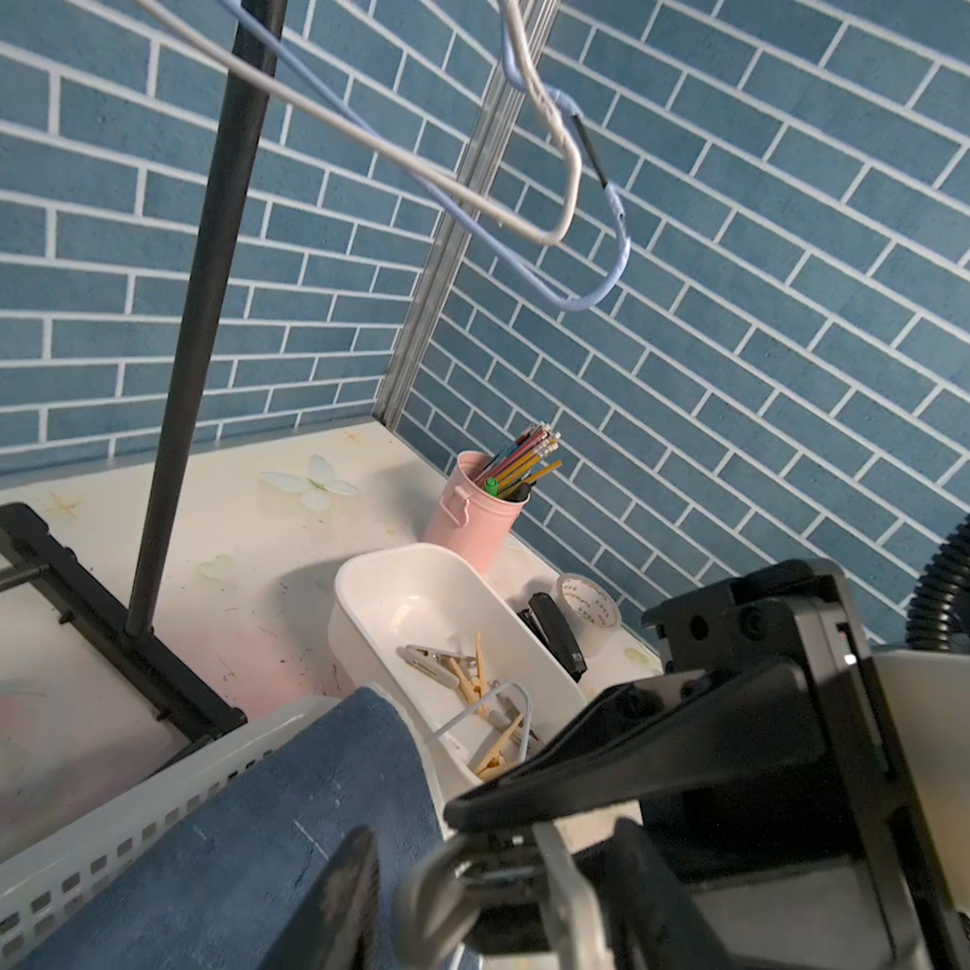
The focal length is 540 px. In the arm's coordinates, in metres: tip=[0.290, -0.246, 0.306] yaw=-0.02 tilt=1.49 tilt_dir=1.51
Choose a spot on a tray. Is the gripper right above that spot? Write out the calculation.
Tray: at (372, 588)
Where the gripper would land: (412, 931)
Offset right in the picture: about -0.004 m
Offset up in the picture: about 0.356 m
Picture right, in the arm's axes = (cos(yaw), sin(yaw)) = (cos(-0.02), sin(-0.02)) = (1.000, -0.020)
Picture up, in the arm's axes = (-sin(yaw), cos(yaw)) = (0.020, 1.000)
Move = offset right * picture right + offset up * picture up = -0.004 * (1.000, -0.020) + 0.356 * (0.020, 1.000) = (0.003, 0.356) m
Target = tip + move = (0.290, -0.246) + (0.003, 0.356) = (0.293, 0.110) m
Length of the move = sqrt(0.003^2 + 0.356^2) = 0.356 m
Lined up (within 0.02 m)? 0.356 >= 0.02, so no
